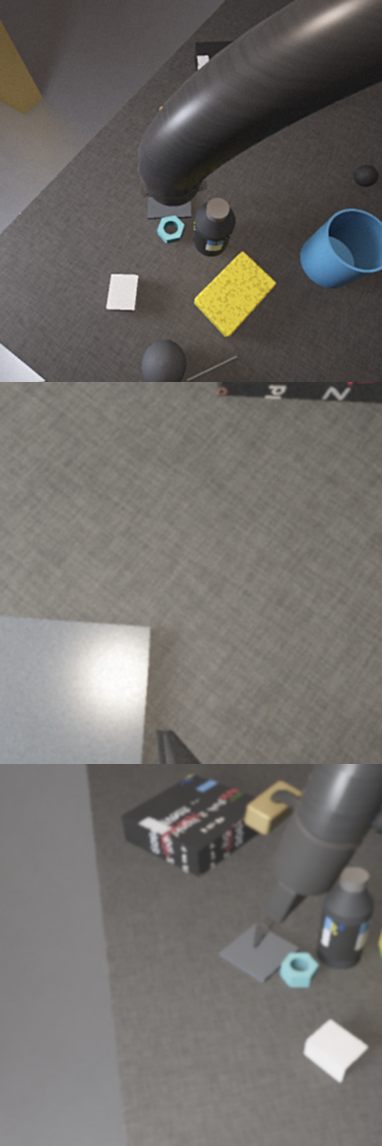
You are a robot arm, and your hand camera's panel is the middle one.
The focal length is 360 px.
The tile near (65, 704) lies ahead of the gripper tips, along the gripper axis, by 3.5 centimeters.
